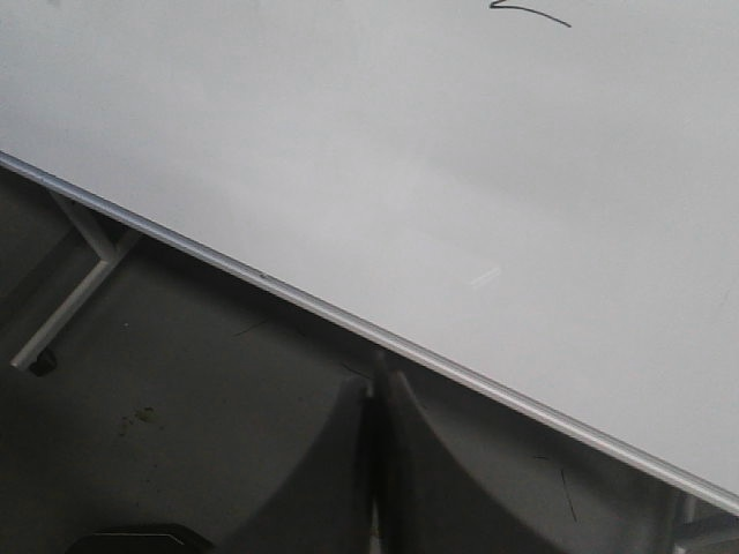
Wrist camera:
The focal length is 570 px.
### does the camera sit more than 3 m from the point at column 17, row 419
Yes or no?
No

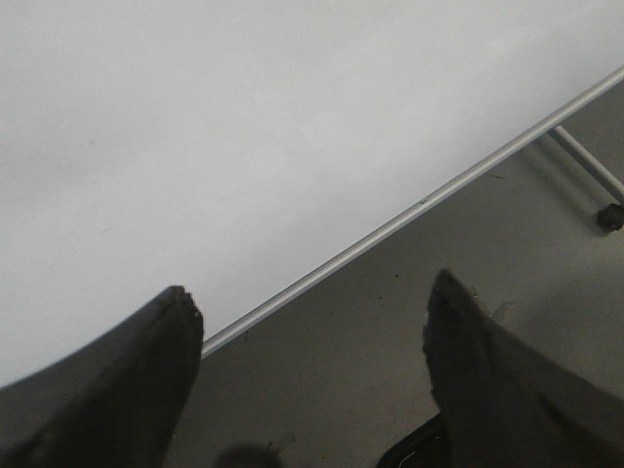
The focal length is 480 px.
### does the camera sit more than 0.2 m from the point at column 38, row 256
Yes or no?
Yes

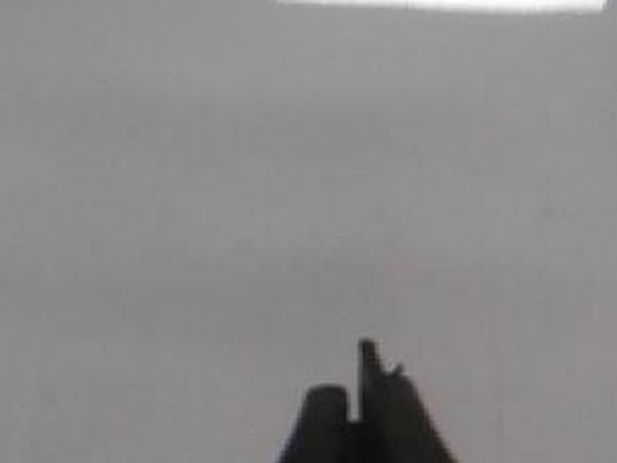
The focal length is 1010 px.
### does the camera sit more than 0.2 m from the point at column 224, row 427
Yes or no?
Yes

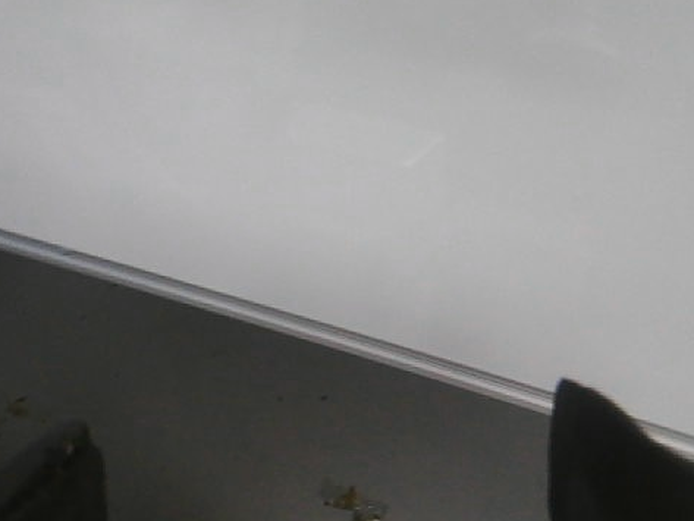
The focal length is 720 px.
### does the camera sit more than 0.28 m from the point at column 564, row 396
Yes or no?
No

